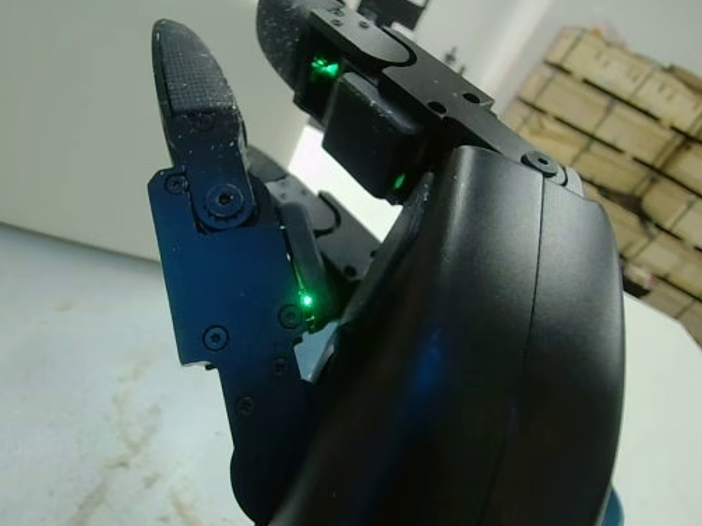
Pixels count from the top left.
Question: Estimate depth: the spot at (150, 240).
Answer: Roughly 24.6 cm from the viewpoint.

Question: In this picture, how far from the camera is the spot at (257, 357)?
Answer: It's roughly 6.9 cm from the lens.

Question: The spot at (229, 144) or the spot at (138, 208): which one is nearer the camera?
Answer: The spot at (229, 144), by the look of it.

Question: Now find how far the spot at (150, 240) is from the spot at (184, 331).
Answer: Straight line: 20.3 cm.

